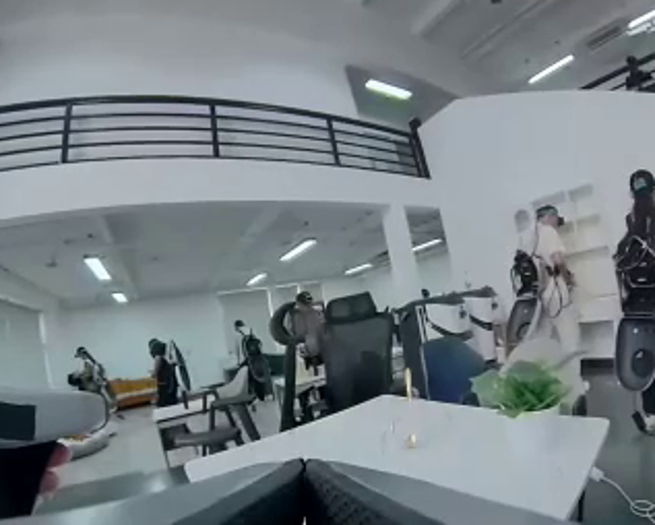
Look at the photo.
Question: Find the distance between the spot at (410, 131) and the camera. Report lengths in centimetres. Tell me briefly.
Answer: Around 506 cm.

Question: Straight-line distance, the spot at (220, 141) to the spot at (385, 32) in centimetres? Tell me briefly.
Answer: 389 cm

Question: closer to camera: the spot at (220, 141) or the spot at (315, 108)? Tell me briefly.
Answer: The spot at (220, 141), it seems.

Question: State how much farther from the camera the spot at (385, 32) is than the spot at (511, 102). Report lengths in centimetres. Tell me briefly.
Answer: It's 162 cm farther away.

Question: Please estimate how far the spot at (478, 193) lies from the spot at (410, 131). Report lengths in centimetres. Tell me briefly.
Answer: It comes to 192 cm.

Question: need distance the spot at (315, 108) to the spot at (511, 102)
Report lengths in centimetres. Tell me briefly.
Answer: Around 243 cm, point to point.

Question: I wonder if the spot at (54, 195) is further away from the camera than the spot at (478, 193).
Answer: no

